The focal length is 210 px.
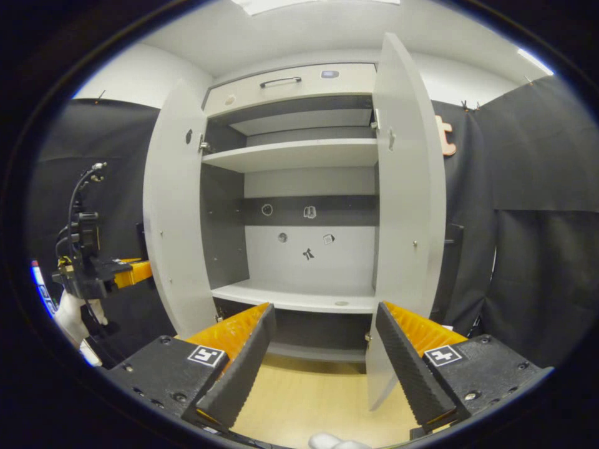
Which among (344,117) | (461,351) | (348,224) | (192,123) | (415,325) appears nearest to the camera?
(461,351)

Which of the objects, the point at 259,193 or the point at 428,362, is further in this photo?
the point at 259,193

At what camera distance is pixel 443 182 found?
0.14m

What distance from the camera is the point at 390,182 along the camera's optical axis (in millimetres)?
303

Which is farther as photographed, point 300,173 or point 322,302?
point 300,173

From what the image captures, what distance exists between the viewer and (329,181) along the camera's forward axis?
0.74 metres

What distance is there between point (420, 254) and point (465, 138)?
3.791 ft

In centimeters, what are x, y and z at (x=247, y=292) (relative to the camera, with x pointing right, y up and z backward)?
(-17.1, -24.2, -59.5)

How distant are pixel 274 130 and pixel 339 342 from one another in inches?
35.05

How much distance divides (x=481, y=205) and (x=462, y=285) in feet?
1.74

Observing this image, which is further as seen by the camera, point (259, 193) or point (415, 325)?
point (259, 193)

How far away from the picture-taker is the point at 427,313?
0.15 m

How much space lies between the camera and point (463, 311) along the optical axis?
0.81 meters

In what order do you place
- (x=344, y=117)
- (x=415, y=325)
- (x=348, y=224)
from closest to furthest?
(x=415, y=325) → (x=344, y=117) → (x=348, y=224)

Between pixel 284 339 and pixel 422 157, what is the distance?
70.1cm

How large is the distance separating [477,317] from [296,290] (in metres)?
1.20

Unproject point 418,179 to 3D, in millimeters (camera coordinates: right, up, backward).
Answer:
(117, 53, -171)

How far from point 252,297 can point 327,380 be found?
1.459ft

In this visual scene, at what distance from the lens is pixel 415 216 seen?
186 mm

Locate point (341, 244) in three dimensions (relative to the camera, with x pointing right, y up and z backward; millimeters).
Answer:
(161, -86, -753)

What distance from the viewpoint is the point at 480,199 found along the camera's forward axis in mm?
739

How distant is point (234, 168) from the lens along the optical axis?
654 mm

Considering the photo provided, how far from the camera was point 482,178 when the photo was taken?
0.72m
